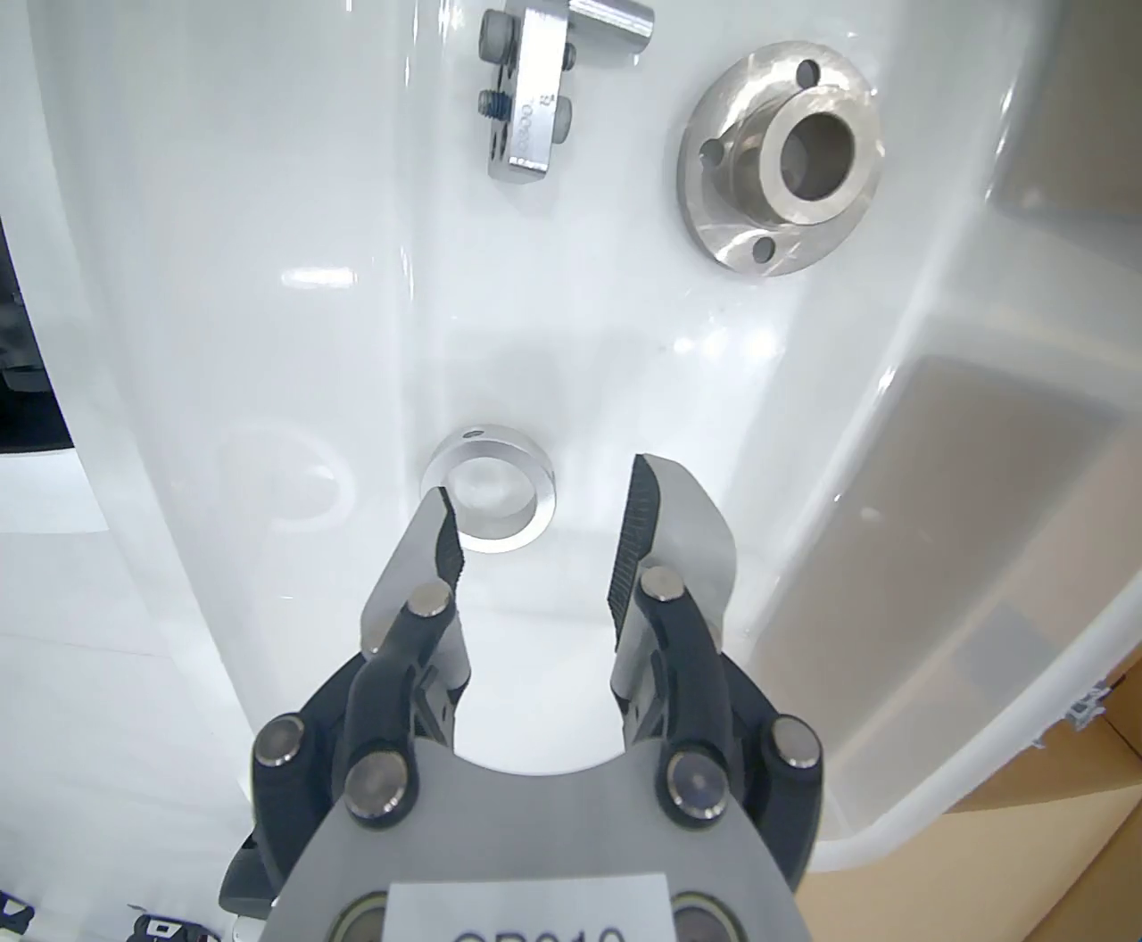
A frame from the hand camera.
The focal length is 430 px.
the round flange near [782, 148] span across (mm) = 63
